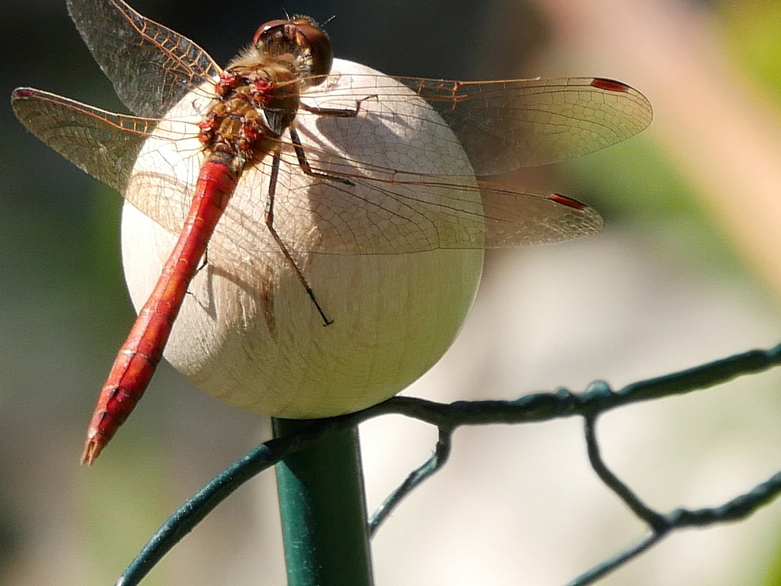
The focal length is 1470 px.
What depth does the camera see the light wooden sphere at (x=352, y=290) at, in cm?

Around 10.5 cm.

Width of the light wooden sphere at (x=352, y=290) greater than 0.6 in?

Yes.

